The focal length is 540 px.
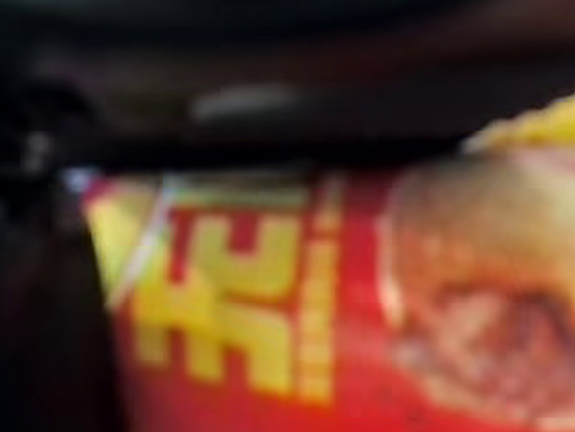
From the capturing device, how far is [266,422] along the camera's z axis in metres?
0.069

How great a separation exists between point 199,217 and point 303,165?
0.016 m

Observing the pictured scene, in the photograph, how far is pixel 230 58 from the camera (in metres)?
0.052

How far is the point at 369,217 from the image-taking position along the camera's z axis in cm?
7.5

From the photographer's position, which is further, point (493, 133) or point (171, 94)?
point (493, 133)

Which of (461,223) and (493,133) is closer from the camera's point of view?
(461,223)

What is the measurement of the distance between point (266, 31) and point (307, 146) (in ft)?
0.062

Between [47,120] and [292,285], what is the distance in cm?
3.4

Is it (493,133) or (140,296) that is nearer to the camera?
(140,296)

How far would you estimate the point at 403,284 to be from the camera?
0.071 metres

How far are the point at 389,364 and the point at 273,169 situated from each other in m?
0.031

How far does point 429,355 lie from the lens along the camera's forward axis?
68 mm

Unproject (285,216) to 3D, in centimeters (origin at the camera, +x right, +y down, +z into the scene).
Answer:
(0.0, 0.0, 7.5)

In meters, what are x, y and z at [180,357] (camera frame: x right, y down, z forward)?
(-0.014, 0.019, 0.069)

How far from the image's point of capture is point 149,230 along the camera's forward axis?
7.4 cm

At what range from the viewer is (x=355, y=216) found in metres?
0.075

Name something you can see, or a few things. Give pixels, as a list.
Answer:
- red can [475, 330]

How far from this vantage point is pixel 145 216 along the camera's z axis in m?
0.075
